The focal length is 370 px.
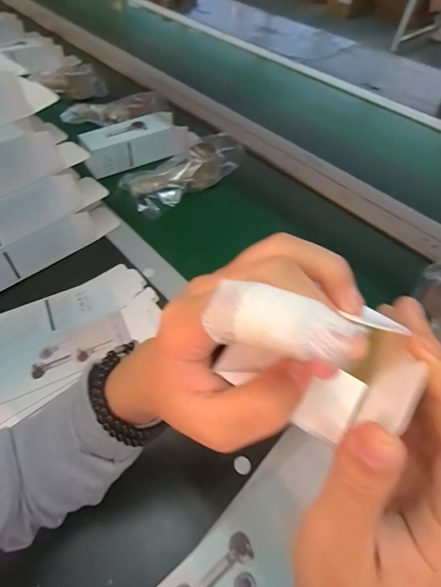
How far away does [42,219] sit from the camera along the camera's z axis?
45.8 centimetres

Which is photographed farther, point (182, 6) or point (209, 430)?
point (182, 6)

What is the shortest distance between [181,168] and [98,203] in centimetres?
14.9

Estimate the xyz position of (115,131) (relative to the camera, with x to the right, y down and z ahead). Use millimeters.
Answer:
(-185, -286, 616)

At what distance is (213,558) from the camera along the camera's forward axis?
11.34 inches

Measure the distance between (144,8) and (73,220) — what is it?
1306 mm

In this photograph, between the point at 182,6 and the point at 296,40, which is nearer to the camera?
the point at 296,40

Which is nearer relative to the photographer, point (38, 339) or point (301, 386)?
point (301, 386)

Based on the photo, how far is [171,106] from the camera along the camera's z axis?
72.0 cm

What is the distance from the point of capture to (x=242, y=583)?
0.926 feet

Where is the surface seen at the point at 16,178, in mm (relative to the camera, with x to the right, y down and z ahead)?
(-240, -136, 408)

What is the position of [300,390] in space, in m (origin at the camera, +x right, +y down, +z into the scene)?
(0.031, 0.037, 0.153)

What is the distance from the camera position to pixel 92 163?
59.4cm

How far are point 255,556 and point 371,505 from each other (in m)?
0.199

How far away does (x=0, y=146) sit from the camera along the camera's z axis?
1.246ft

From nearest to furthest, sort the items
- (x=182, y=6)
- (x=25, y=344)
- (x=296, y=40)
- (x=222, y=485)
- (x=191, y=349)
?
(x=191, y=349)
(x=222, y=485)
(x=25, y=344)
(x=296, y=40)
(x=182, y=6)

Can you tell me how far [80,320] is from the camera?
449 millimetres

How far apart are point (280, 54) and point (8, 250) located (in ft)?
3.543

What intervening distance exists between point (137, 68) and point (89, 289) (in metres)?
0.638

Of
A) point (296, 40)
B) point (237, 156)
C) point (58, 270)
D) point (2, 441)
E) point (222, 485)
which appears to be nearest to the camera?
point (2, 441)

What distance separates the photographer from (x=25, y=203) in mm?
434

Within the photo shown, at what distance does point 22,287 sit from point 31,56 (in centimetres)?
72.4

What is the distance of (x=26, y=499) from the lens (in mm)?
281
